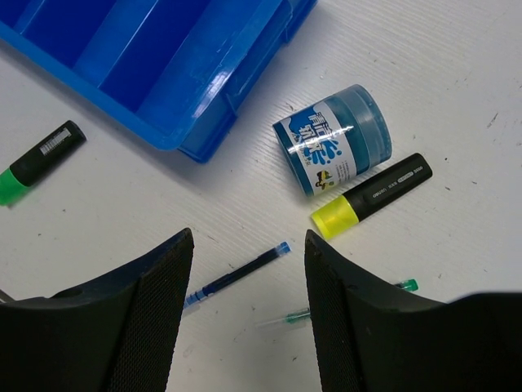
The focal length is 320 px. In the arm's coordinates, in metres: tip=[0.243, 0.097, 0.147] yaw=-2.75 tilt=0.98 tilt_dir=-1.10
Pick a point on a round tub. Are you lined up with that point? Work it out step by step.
Round tub: at (333, 140)
Going straight down, the gripper lands at: (272, 233)
Offset right in the picture ≈ 0.047 m
Offset up in the picture ≈ 0.065 m
Picture right, in the arm's axes = (cos(yaw), sin(yaw)) = (cos(-2.75), sin(-2.75)) = (-0.924, -0.382)
Picture up, in the arm's axes = (-sin(yaw), cos(yaw)) = (0.382, -0.924)
Move = offset right · picture right + offset up · picture up = 0.047 · (-0.924, -0.382) + 0.065 · (0.382, -0.924) = (-0.019, -0.078) m
Goal = tip + move = (0.243, 0.097) + (-0.019, -0.078) = (0.224, 0.019) m
Length of the move = √((-0.019)² + (-0.078)²) = 0.080 m
Lined up (within 0.02 m)? 0.080 ≥ 0.02, so no
